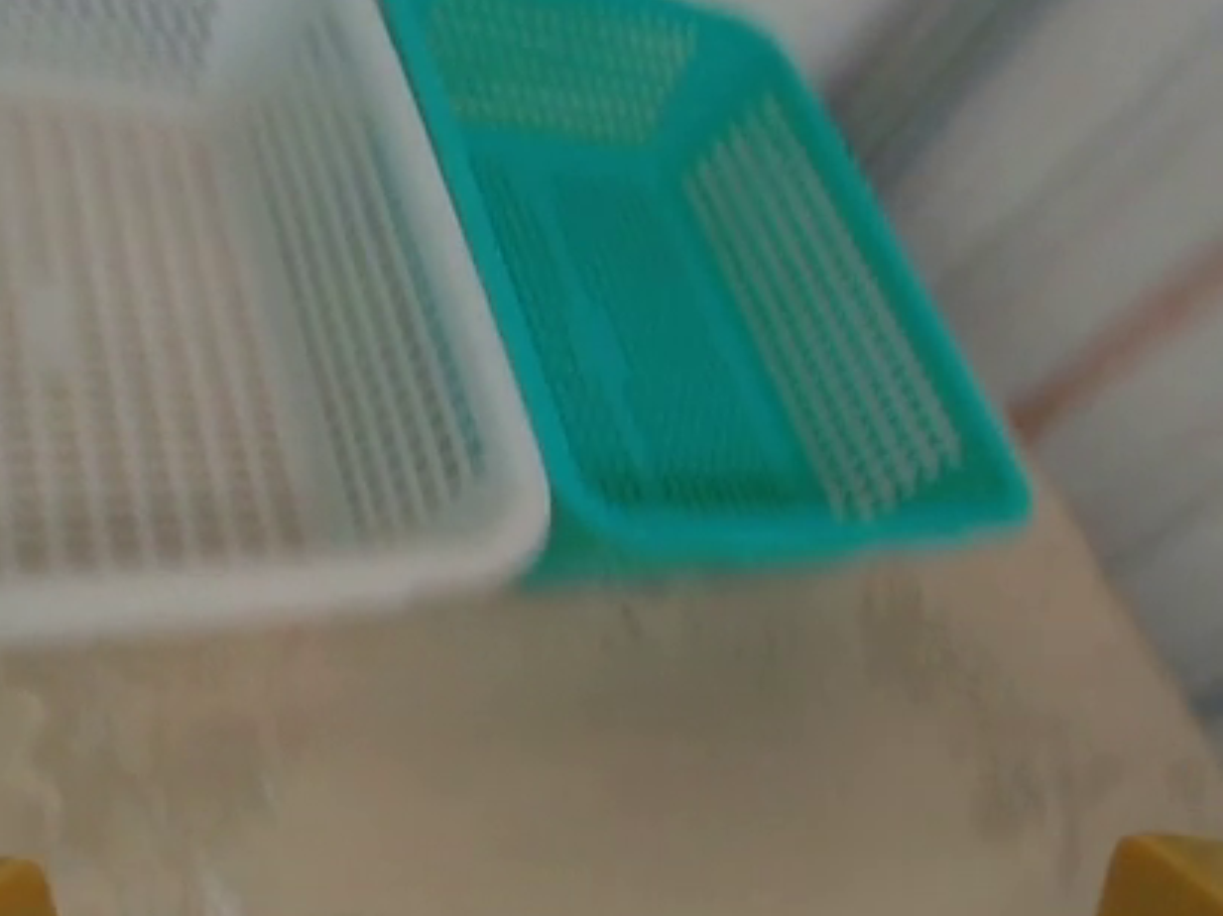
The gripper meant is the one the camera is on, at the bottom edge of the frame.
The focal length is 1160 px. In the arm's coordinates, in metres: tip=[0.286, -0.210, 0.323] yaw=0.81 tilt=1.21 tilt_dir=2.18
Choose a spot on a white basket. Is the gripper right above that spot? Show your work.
White basket: pixel (49, 298)
Where the gripper would land: below the image
Gap right in the image ~ -0.084 m
Gap up in the image ~ 0.315 m
Image right, in the arm's axes = (cos(yaw), sin(yaw)) = (cos(0.81), sin(0.81)) = (0.689, 0.724)
Image up, in the arm's axes = (-sin(yaw), cos(yaw)) = (-0.724, 0.689)
Move = gap right * image right + gap up * image up = -0.084 * (0.689, 0.724) + 0.315 * (-0.724, 0.689) = (-0.286, 0.156) m
New position = tip + move = (0.286, -0.210) + (-0.286, 0.156) = (0.000, -0.054) m
Length of the move = sqrt((-0.286)**2 + 0.156**2) = 0.326 m
Lined up (within 0.02 m)? 0.326 >= 0.02, so no
